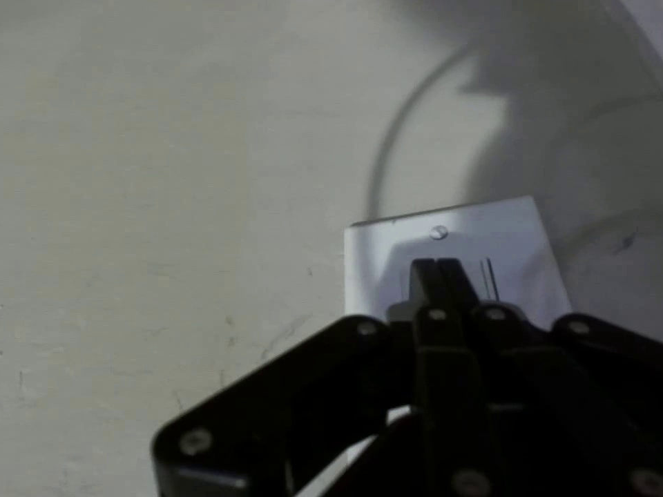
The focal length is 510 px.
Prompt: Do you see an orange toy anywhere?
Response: No

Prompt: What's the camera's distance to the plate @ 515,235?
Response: 19.4 centimeters

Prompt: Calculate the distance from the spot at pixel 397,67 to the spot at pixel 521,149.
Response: 9.9 centimeters

